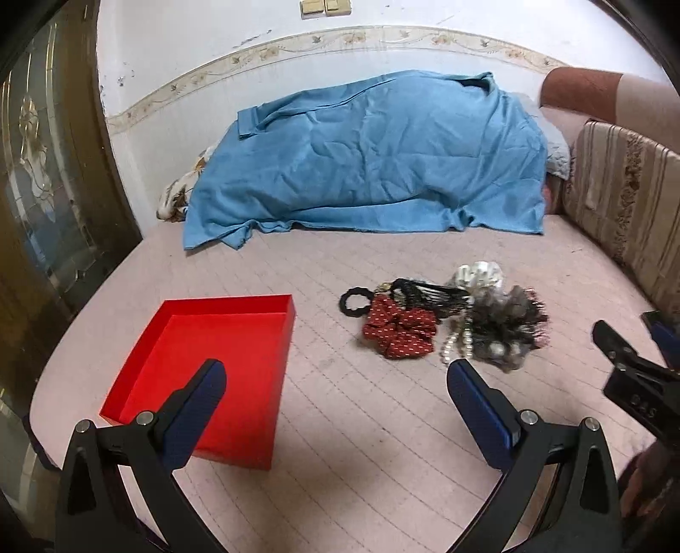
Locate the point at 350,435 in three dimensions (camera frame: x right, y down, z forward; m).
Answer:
(0.013, 0.149, 0.230)

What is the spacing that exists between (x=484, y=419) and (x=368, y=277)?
36.8 cm

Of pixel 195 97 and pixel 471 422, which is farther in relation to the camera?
pixel 195 97

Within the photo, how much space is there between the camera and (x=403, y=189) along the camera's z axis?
1.833 ft

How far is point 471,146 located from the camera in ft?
1.58

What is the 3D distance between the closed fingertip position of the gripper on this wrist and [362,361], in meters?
0.19

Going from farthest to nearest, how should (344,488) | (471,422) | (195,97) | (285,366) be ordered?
(195,97) > (285,366) > (344,488) > (471,422)

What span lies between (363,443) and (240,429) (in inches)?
5.13

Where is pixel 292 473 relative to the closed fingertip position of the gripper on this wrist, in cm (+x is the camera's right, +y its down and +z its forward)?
(-4.3, 14.3, 6.8)

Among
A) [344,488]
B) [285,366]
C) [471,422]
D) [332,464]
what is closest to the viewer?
[471,422]

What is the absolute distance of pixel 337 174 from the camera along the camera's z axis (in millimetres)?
555

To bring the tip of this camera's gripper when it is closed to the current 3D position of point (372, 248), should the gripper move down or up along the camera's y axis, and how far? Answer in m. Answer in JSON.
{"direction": "up", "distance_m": 0.107}

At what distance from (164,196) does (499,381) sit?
41.64 inches

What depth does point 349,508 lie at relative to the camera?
168 mm

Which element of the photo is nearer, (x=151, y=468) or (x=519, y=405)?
(x=151, y=468)

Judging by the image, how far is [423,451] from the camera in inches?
8.05

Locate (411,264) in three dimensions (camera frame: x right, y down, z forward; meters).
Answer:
(0.131, -0.038, 0.450)

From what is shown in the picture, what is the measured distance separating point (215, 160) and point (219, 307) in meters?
0.55

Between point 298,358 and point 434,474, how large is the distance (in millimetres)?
211

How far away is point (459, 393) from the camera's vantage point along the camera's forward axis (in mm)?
94

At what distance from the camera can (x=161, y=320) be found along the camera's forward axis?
36.0cm

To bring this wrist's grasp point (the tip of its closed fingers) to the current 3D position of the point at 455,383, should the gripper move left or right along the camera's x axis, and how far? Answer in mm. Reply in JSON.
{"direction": "right", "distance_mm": 51}

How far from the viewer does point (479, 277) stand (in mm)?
321

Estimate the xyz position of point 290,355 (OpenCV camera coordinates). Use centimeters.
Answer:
(-6.0, 8.9, 32.3)

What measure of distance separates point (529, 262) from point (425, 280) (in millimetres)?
238

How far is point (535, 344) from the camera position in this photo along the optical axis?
9.98 inches

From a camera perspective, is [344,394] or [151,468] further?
[344,394]
